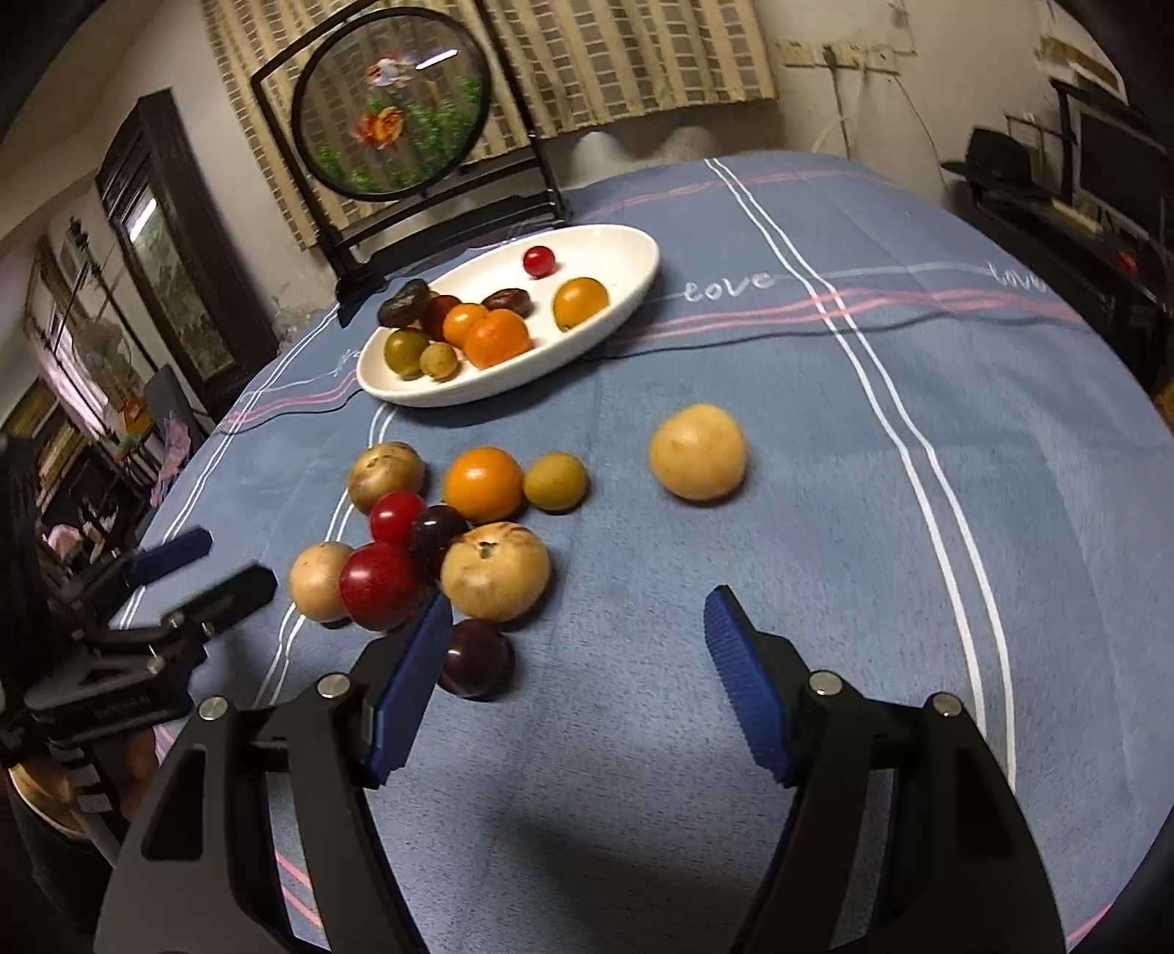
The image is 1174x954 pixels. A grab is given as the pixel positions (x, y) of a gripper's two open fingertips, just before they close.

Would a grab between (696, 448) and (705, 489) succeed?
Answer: No

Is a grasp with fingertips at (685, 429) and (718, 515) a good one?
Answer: Yes

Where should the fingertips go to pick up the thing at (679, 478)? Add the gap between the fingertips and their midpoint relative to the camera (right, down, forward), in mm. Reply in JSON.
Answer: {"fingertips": [[630, 479], [765, 445]], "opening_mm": 59, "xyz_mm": [48, -7, 182]}

